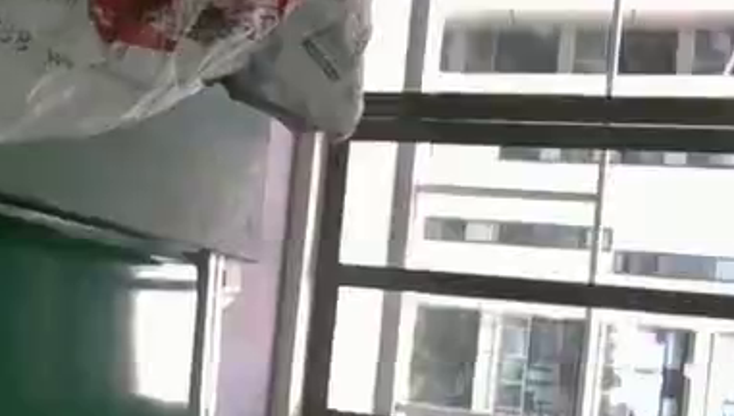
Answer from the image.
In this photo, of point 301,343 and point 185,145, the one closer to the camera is point 185,145.
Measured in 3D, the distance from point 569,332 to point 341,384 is 0.9 m.
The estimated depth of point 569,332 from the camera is 3.2 m.
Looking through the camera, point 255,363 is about 3.0 m away.
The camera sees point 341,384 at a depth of 3.3 m.
